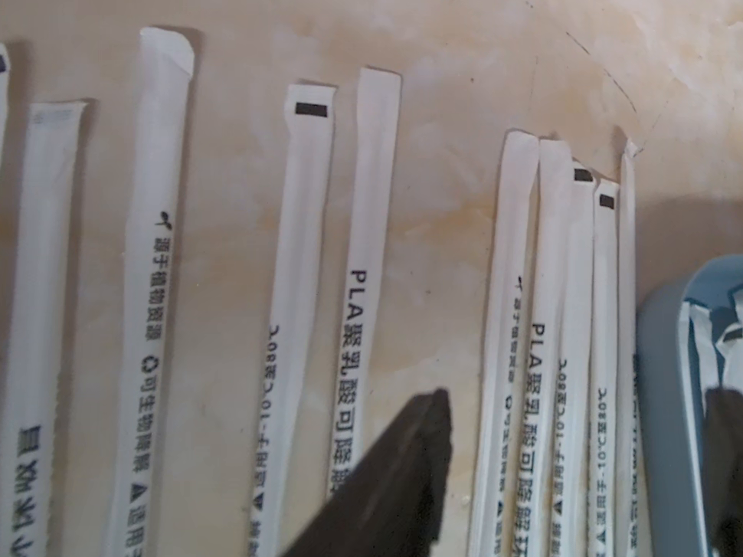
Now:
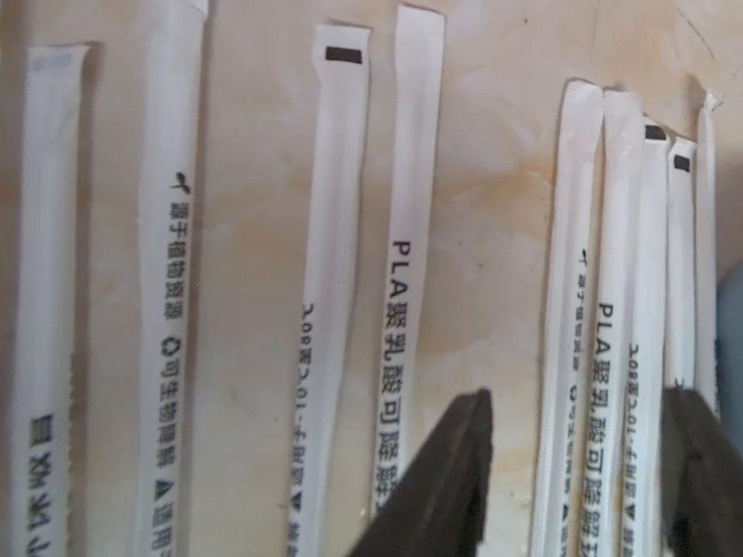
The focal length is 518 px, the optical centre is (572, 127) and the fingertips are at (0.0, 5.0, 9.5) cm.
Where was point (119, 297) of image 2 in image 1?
[102, 322]
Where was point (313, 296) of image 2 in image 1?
[279, 319]
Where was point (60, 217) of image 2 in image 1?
[54, 251]
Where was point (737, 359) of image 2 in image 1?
[651, 371]
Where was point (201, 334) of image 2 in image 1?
[176, 353]
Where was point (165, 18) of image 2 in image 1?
[155, 78]
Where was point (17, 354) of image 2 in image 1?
[9, 373]
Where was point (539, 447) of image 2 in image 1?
[477, 452]
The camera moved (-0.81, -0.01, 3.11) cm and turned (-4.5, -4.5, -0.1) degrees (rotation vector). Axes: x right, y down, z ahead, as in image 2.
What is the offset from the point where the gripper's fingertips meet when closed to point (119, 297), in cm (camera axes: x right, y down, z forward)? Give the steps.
Match in image 1: (102, 322)
Lens distortion: small
With the camera's turn undone = (102, 322) rotated by (4.5, 4.5, 0.1) degrees = (181, 265)
Shift in x = 181 − 119 = 62 px
Pixels from centre = 181 − 572 = -391 px
Depth = (focal length × move right − pixels from centre × move ahead) / shift = (518 × (-0.81) − (-391) × 3.11) / 62 = (-419.58 − (-1216.01)) / 62 = 796.43 / 62 = 12.8 cm
Right of the camera ≈ -11.3 cm
Down from the camera ≈ 4.0 cm
From the fingertips = (right, down, depth) − fingertips = (-11.3, 4.0, 12.8) − (0.0, 5.0, 9.5) = (-11.3, -1.0, 3.3) cm
Is that point where the fingertips would close? no
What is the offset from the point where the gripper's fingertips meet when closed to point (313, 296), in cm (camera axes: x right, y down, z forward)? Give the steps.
Match in image 1: (279, 319)
Lens distortion: small, but non-square pixels can throw off triangulation
Depth by eye ≈ 13.9 cm
Right of the camera ≈ -7.0 cm
Down from the camera ≈ 4.3 cm
From the fingertips = (right, down, depth) − fingertips = (-7.0, 4.3, 13.9) − (0.0, 5.0, 9.5) = (-7.0, -0.7, 4.4) cm
Is that point where the fingertips would close? no
